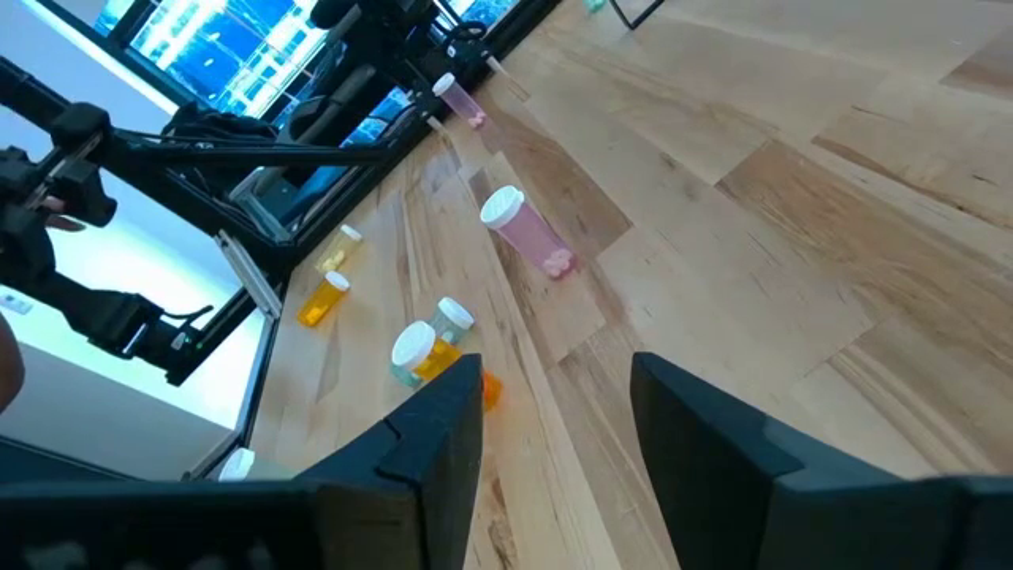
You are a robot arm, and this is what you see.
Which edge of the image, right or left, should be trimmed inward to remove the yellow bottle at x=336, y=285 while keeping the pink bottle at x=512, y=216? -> left
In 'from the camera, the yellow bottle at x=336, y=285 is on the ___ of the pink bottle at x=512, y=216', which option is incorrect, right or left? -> right
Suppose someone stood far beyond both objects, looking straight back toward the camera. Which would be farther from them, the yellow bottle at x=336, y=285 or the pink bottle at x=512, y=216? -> the pink bottle
